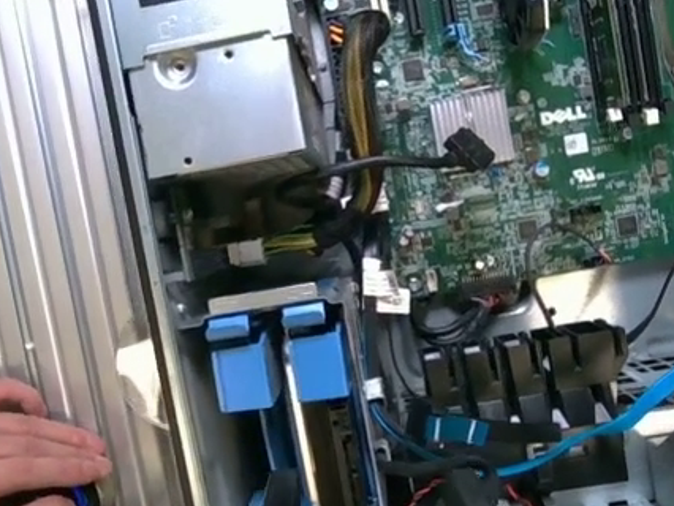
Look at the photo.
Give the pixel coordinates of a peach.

This photo doesn't show any peach.

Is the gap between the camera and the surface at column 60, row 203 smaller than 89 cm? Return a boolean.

True

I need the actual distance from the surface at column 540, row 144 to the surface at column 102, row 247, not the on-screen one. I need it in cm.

It comes to 29.2 cm.

